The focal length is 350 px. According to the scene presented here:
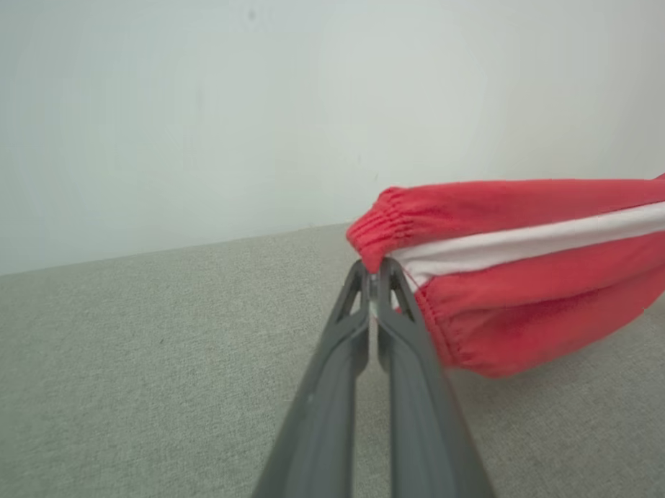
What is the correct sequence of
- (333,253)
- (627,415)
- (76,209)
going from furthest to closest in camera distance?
1. (76,209)
2. (333,253)
3. (627,415)

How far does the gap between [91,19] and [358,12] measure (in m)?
0.328

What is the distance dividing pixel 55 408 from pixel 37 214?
0.377m

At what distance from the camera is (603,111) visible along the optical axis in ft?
2.225

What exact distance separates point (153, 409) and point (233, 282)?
130 millimetres

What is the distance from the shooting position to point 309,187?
1.870 feet

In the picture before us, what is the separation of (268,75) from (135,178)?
0.747ft

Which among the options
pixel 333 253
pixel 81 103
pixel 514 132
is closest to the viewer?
pixel 333 253

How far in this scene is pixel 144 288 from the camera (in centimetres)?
30.7

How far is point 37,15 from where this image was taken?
0.397 meters

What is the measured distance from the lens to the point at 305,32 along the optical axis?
1.574 feet

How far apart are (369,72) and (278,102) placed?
14.7cm

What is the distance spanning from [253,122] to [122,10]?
18.7cm

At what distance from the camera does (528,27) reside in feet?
1.851

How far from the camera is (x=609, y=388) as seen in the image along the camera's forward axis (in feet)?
0.657

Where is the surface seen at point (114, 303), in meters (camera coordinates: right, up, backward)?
(-0.174, -0.044, -0.289)

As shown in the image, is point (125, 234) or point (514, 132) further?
point (514, 132)

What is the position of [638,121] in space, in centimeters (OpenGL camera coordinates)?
(70.1, 29.5, -71.3)

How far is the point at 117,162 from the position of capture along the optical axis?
0.477 meters

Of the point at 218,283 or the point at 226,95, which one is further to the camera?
the point at 226,95

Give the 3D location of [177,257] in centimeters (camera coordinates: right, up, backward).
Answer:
(-15.5, -0.8, -36.4)

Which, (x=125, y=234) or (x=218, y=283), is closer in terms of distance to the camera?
(x=218, y=283)

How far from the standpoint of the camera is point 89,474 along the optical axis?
16.6 cm
